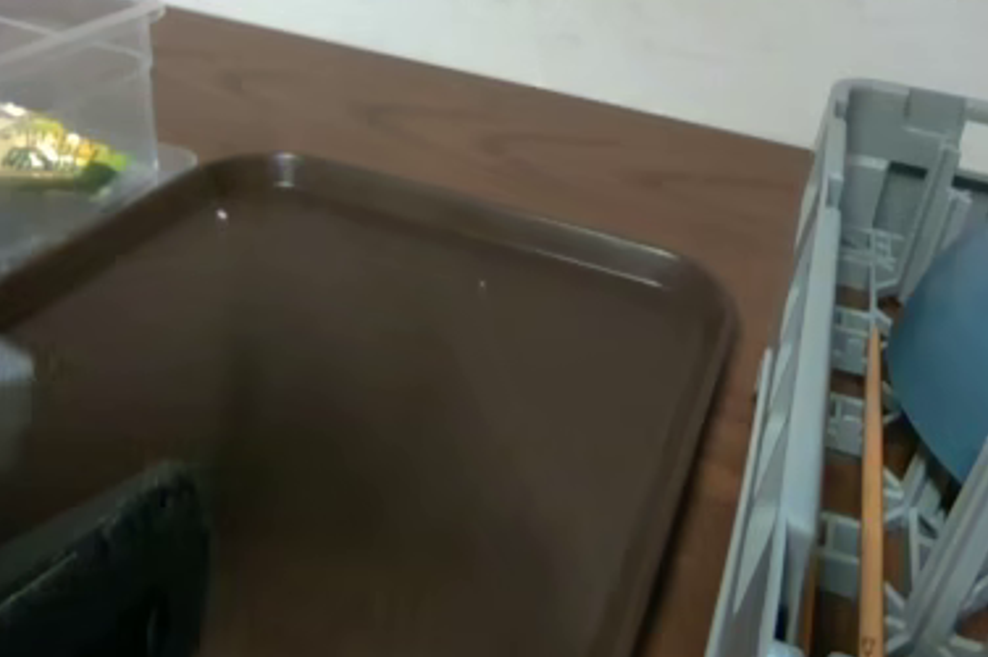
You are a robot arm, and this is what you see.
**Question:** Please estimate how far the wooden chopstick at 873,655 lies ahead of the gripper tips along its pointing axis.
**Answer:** 9.6 centimeters

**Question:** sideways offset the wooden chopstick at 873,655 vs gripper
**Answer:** right: 7.4 centimeters

